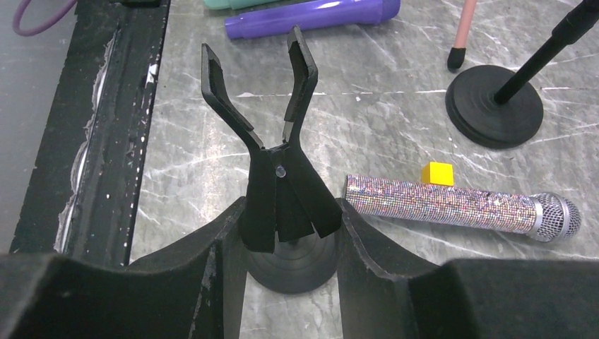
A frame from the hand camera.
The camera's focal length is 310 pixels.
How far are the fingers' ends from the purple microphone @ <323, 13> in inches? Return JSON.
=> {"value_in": 13.2}
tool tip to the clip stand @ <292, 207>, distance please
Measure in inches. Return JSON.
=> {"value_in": 1.4}
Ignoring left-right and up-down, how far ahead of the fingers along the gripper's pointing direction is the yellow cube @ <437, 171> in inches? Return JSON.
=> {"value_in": 5.0}
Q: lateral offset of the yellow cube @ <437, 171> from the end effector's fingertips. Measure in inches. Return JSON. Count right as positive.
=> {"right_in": 5.8}
